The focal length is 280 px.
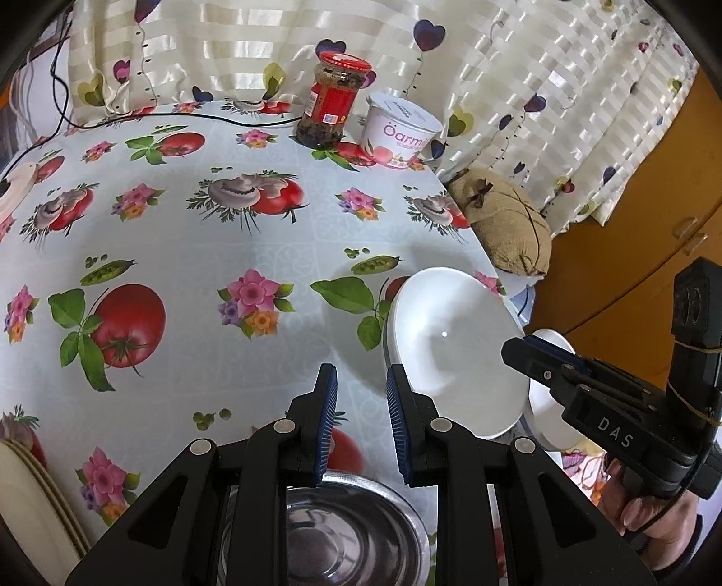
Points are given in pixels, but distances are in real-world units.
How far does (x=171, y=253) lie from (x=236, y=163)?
5.65 inches

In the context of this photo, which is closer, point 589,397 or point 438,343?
point 589,397

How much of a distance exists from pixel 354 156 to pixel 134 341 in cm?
34.9

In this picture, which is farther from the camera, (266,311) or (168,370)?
(266,311)

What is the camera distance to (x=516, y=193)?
571mm

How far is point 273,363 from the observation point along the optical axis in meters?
0.179

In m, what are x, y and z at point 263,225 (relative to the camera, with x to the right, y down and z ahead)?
(-0.087, -0.070, 0.235)

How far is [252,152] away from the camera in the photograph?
28.8cm

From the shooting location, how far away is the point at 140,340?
148 mm

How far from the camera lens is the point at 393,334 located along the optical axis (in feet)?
0.448

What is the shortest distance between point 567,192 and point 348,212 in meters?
0.722

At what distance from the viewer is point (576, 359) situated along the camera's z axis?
0.473 ft

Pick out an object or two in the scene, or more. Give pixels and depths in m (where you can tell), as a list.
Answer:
- steel bowl (343, 532): 0.134 m
- black cable (188, 114)

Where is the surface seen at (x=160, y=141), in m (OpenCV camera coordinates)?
(-0.262, -0.213, 0.249)

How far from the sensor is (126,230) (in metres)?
0.179

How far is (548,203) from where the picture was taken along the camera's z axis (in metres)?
0.662

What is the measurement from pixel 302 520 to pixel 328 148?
0.405m

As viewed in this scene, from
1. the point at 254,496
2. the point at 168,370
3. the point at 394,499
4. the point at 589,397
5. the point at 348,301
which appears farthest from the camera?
the point at 348,301
